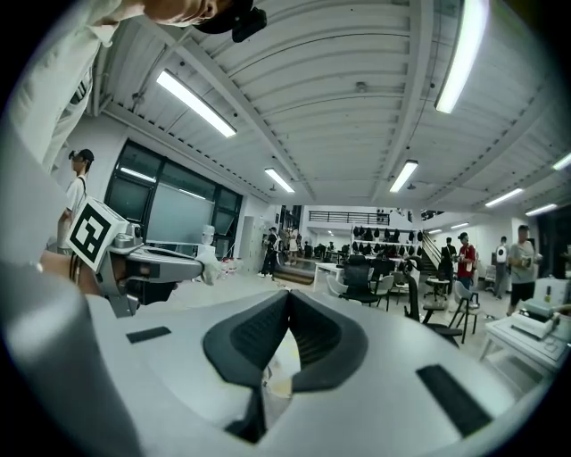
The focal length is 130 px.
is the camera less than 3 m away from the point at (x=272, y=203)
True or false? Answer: false
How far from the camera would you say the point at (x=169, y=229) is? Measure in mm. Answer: 2526
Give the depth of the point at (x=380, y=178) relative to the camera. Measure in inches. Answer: 97.7
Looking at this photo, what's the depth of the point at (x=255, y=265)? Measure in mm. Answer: 4196
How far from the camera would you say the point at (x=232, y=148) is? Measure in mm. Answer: 2385
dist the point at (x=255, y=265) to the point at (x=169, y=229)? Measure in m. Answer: 2.655
